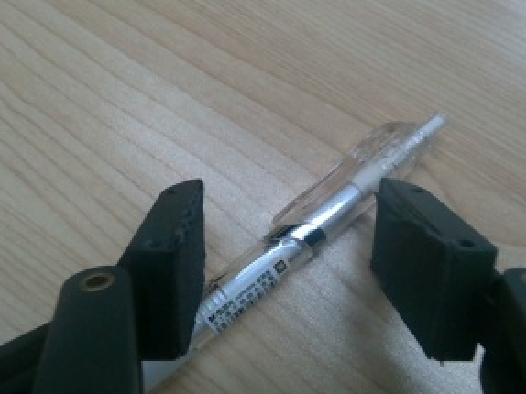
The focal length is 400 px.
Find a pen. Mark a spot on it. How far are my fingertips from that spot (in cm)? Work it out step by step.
Where the fingertips would meet: pixel (287, 209), depth ≈ 11.2 cm
Pen: pixel (319, 213), depth ≈ 10.4 cm
Ahead = object depth - fingertip depth = 10.4 - 11.2 = -0.8 cm
Right of the fingertips ≈ 0.8 cm
Down from the fingertips ≈ 0.1 cm
Distance = √(ahead² + right² + down²) = √((-0.8)² + 0.8² + 0.1²) = 1.1 cm
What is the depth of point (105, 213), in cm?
11.6
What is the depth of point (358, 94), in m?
0.131
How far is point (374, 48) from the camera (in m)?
0.139
